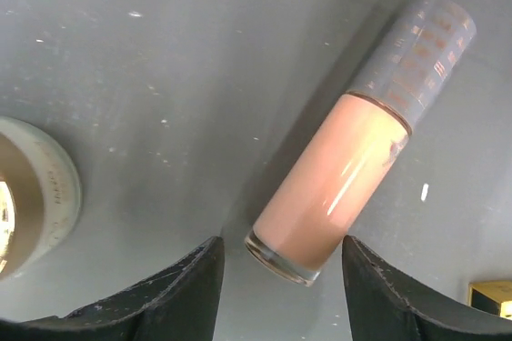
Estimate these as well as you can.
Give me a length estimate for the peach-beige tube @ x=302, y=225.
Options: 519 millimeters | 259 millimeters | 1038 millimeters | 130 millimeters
130 millimeters
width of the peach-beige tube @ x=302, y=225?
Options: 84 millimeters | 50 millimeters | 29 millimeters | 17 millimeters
29 millimeters
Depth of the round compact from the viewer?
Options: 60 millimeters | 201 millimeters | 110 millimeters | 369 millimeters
110 millimeters
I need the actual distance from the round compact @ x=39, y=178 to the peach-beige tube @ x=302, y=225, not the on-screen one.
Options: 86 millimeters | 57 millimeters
86 millimeters
